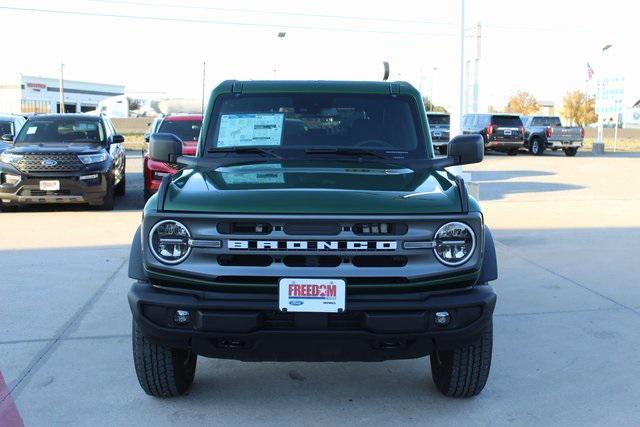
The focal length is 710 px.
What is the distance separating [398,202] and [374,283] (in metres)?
0.43

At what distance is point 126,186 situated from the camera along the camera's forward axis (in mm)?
16906

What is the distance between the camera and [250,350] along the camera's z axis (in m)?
3.51

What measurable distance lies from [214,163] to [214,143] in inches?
11.8

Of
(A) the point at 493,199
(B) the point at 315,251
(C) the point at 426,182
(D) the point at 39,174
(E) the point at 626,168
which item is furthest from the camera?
(E) the point at 626,168

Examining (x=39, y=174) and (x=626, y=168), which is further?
(x=626, y=168)

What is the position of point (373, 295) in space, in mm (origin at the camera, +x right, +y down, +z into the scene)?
(258, 395, 3408)

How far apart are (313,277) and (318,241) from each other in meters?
0.18

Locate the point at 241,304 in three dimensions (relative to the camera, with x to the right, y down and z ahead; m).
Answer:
(-0.37, 0.43, 3.36)

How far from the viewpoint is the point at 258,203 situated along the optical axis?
3.47 m

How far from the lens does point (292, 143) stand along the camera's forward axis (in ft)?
15.8

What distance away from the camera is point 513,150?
30.9 meters

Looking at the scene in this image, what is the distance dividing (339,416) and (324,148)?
176cm

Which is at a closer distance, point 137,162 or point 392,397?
point 392,397

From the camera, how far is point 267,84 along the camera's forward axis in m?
5.18

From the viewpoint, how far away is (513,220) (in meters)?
11.2

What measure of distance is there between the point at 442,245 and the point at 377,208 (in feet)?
1.22

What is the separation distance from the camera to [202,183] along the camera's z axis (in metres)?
3.92

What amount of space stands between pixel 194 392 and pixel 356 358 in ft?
4.09

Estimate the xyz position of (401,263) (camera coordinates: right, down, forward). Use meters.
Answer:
(0.40, 0.24, 3.46)

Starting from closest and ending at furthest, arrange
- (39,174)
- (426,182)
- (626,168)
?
(426,182) → (39,174) → (626,168)

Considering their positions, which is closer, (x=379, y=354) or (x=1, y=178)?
(x=379, y=354)

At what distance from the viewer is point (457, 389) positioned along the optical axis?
406 cm
